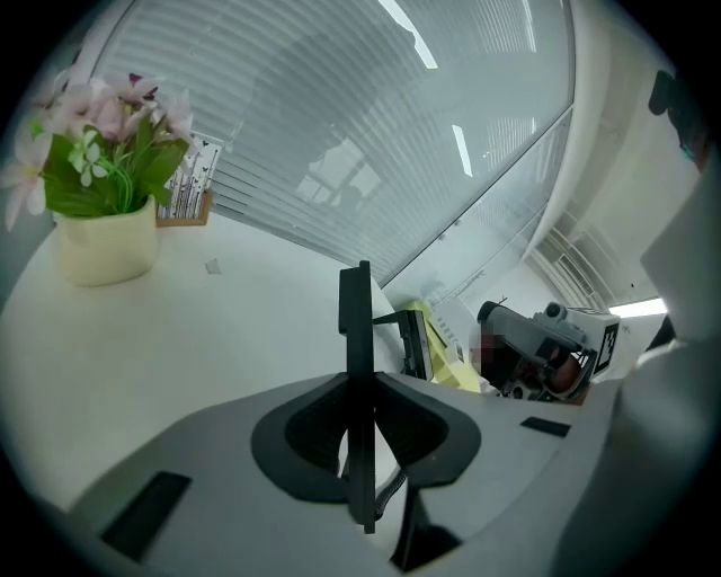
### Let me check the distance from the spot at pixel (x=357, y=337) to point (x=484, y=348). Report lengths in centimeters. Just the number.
14.5

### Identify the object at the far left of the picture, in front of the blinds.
It is a cream-coloured pot holding pink and white flowers with green leaves.

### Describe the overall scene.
A wide fisheye view shows a white tabletop beside a glass partition with slatted blinds behind it. Flowers in a pale pot stand on the left, and a yellow item and some grey and black equipment are on the right. The black parts of a gripper fill the lower middle of the view.

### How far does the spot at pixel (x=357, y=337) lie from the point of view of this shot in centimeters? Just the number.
10.6

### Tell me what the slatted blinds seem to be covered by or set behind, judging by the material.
They seem to be behind a pane of glass, which shows reflections of lights.

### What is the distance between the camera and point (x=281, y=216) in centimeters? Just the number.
36.8

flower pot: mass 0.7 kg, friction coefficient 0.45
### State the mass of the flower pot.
The flower pot has a mass of 0.7 kg.

